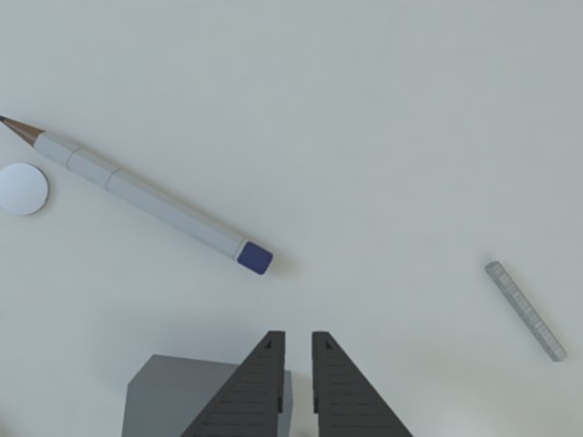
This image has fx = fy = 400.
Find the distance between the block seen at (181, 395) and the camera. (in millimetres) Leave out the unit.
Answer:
146
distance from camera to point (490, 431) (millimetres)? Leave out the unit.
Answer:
180
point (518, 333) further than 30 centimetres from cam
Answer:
no
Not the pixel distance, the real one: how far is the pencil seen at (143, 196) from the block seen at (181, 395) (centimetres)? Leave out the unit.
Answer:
7.8
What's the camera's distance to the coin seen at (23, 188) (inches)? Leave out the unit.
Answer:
6.6
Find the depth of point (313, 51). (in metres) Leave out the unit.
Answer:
0.172
